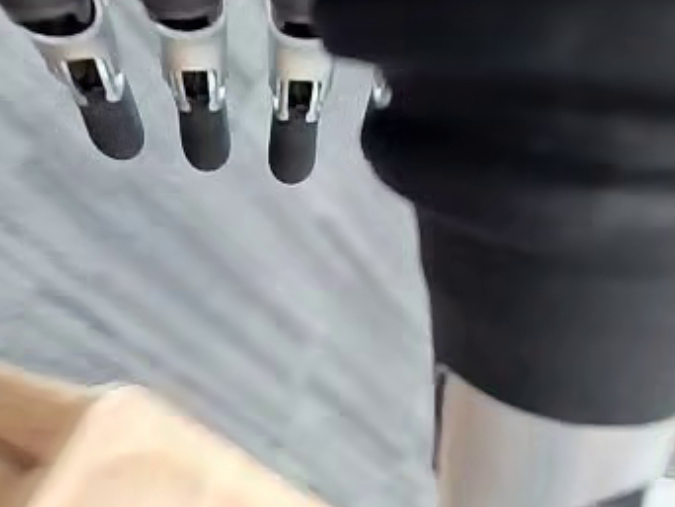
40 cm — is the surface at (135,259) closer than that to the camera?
no
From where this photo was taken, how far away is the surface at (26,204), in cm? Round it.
Its depth is about 57 cm.
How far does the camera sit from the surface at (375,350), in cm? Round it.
Approximately 104 cm.
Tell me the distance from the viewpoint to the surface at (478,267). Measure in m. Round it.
0.06 m from the camera.
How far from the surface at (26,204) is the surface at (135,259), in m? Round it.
Looks like 0.14 m.
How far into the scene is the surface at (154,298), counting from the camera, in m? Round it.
Roughly 0.69 m.
